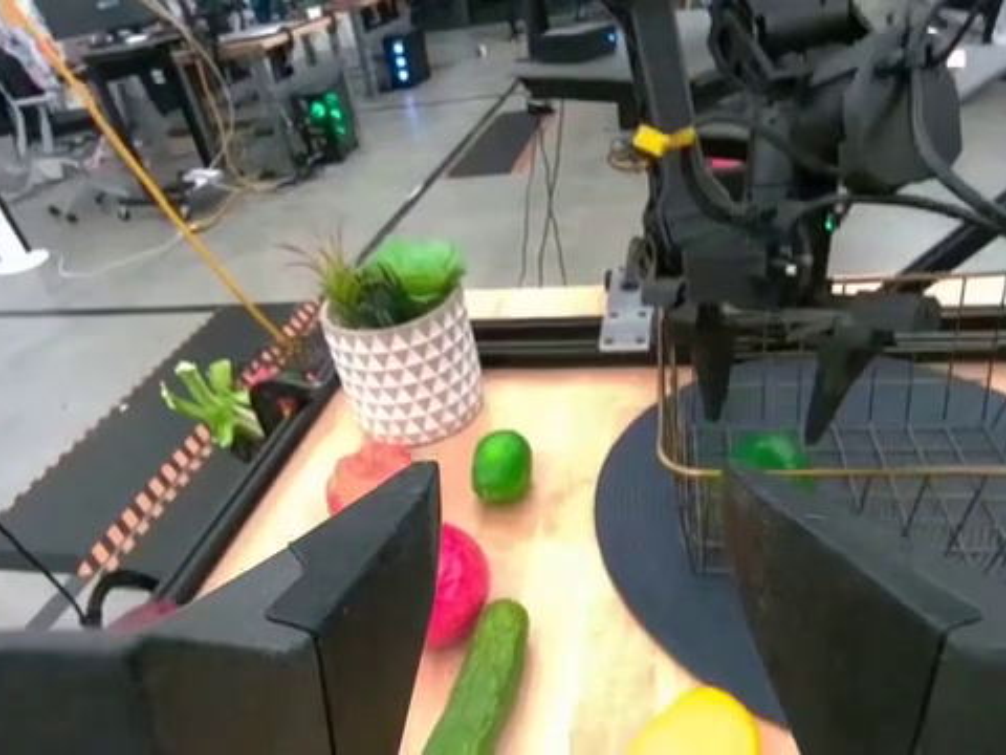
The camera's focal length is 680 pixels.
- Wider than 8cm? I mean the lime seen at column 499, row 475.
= nope
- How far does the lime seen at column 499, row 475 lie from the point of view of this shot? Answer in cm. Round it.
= 53
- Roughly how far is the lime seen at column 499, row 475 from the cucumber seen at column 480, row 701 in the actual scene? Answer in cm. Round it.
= 19
